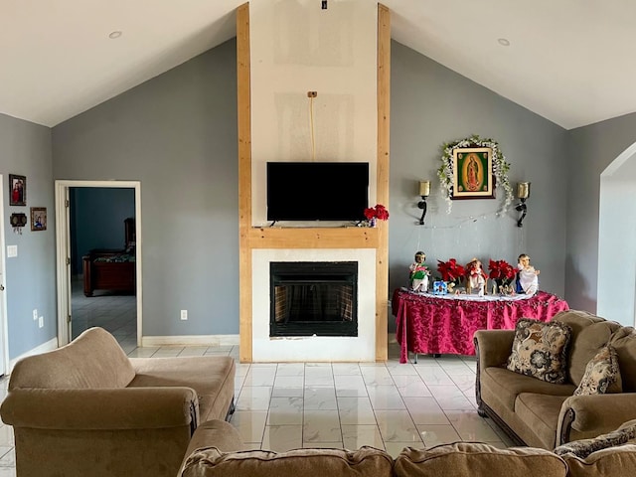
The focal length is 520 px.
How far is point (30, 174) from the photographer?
552 cm

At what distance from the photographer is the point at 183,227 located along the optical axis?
6.17 m

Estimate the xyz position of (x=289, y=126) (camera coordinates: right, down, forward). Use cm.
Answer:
(-30, -116, 546)

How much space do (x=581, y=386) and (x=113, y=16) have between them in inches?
166

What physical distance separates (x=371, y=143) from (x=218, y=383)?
3057 mm

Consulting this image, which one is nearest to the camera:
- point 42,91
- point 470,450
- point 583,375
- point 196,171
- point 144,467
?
point 470,450

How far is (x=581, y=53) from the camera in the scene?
4.29 m

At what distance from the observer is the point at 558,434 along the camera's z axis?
107 inches

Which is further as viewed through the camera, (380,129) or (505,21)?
(380,129)

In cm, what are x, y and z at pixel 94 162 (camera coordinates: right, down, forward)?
(-259, -88, 608)

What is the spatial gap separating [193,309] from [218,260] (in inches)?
25.8

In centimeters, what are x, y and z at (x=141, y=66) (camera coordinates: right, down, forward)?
(-183, -179, 544)

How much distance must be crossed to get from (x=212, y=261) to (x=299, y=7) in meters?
2.97

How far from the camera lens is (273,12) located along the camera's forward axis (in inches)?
211

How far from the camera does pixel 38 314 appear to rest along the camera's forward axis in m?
5.69

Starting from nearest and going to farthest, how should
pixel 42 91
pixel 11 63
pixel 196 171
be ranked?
pixel 11 63
pixel 42 91
pixel 196 171

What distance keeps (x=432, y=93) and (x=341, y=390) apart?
11.8ft

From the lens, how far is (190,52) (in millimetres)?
5793

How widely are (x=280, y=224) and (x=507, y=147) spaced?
2883 mm

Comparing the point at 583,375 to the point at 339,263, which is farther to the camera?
the point at 339,263

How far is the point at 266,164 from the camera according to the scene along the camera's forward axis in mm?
5422

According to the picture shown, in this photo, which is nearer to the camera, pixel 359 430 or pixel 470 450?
pixel 470 450

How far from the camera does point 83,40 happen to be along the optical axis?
14.1ft
